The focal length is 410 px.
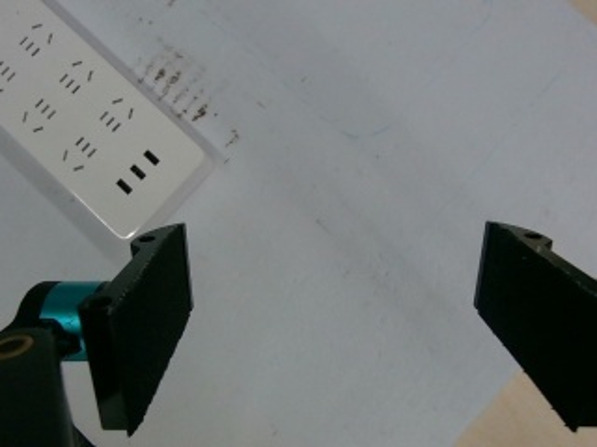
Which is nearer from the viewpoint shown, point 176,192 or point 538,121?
point 176,192

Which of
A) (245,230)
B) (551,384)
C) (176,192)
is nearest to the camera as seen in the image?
(551,384)

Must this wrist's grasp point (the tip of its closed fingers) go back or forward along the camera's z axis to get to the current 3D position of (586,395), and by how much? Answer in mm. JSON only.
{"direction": "back", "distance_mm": 42}

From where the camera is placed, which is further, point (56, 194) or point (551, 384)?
point (56, 194)

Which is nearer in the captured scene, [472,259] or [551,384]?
[551,384]

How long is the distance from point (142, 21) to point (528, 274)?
337 mm

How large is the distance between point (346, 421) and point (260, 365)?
0.244ft

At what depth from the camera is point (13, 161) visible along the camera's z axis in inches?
12.22

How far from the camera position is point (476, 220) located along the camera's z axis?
305mm

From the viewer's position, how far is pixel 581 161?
0.307 metres

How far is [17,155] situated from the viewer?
0.311 m

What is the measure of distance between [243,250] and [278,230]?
31 mm

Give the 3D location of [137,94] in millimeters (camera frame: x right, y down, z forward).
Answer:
(-115, -92, 286)

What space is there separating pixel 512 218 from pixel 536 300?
9.81 inches

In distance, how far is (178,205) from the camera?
0.987 feet

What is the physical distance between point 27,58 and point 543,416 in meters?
0.457

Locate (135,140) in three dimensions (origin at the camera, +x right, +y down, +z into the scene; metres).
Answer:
(-0.115, -0.059, 0.283)

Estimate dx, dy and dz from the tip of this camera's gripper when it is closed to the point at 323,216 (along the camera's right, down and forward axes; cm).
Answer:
(1.2, -1.1, 19.4)

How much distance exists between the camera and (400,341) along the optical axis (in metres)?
0.299

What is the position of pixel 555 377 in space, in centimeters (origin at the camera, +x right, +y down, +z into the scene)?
(4.9, 2.9, 7.8)

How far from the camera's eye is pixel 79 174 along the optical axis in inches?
11.09

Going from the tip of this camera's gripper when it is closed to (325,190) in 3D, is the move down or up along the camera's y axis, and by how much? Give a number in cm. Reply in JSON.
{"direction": "up", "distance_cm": 3.1}

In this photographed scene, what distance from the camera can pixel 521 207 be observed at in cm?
30.6

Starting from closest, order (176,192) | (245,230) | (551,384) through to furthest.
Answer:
(551,384), (176,192), (245,230)

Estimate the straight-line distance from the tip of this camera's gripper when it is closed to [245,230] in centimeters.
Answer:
20.0

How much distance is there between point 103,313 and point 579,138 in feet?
1.162

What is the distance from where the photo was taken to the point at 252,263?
0.305 metres
